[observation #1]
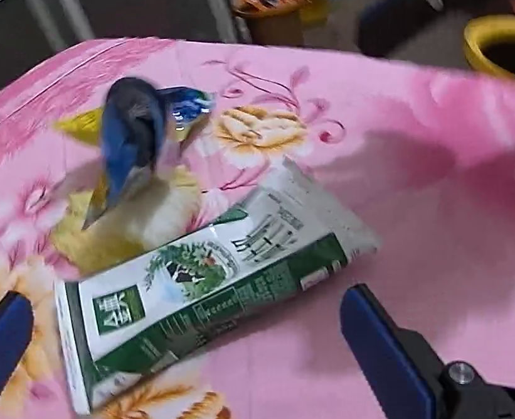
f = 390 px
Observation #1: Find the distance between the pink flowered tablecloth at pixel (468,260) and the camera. The pink flowered tablecloth at pixel (468,260) appears at a camera distance of 189 millimetres.
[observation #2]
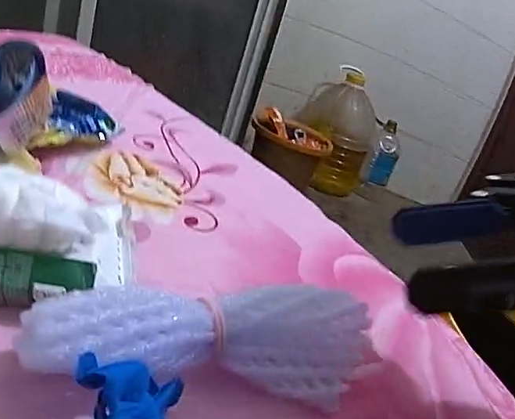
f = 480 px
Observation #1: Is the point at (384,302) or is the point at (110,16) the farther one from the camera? Between the point at (384,302) and the point at (110,16), the object deeper in the scene is the point at (110,16).
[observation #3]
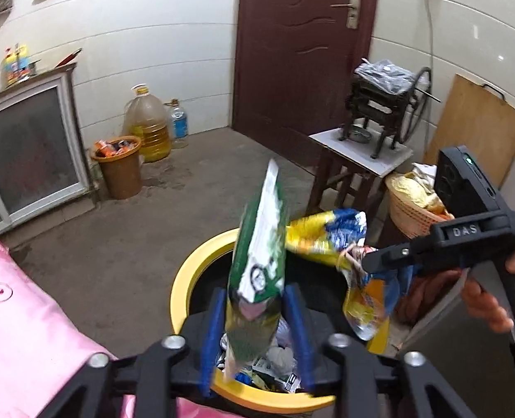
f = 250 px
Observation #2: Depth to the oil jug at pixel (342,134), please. The camera sees the oil jug at pixel (342,134) at a depth of 1860 millimetres.
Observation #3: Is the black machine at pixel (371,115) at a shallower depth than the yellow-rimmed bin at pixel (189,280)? No.
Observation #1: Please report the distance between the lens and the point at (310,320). From the lens, the point at (310,320) is about 190 millimetres away.
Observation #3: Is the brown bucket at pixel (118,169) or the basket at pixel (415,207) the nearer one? Of the brown bucket at pixel (118,169) and the basket at pixel (415,207), nearest the camera position is the basket.
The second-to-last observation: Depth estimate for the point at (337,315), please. The point at (337,315) is at a depth of 199 millimetres.
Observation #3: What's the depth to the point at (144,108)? In camera coordinates, the point at (144,108) has a depth of 1364 millimetres.
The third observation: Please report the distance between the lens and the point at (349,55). The camera depth at the point at (349,55) is 1043 millimetres.
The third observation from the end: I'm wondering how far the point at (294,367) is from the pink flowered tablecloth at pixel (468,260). The Euclidean distance from the pink flowered tablecloth at pixel (468,260) to the point at (294,367) measures 109 millimetres.
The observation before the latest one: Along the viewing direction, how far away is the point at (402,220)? The distance between the lens and the point at (402,220) is 224 millimetres.
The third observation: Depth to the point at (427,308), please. The point at (427,308) has a depth from the camera of 678 millimetres.
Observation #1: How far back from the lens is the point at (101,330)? Relative to the camera, the point at (101,330) sits at a depth of 176 millimetres.
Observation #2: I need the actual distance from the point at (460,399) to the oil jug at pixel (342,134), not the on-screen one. A straight line from the point at (460,399) to the oil jug at pixel (342,134) would be 1673 millimetres long.
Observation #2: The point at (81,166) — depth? From where the picture was taken, the point at (81,166) is about 336 millimetres away.
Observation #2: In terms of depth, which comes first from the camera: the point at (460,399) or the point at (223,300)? From the camera's viewpoint, the closer of the point at (460,399) and the point at (223,300) is the point at (223,300).
